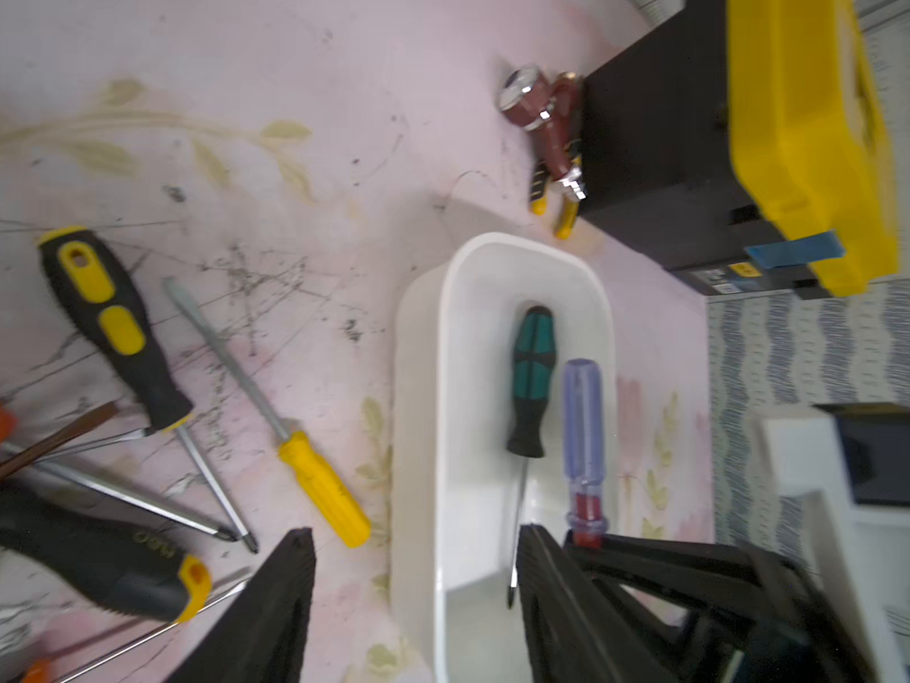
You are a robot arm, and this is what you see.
### Please estimate the fingertips' distance from the yellow-handled screwdriver at (x=322, y=488). Measure in centimeters. Round it. Spell it out.
twelve centimetres

### What is the forward (approach-axis) distance from the jaw tips to the black-and-yellow screwdriver at (x=114, y=319)? Measure in centimeters. Round it. Spell it out.
eight centimetres

### Tell me whether the black-and-yellow screwdriver at (x=114, y=319) sits left of the fingers.
yes

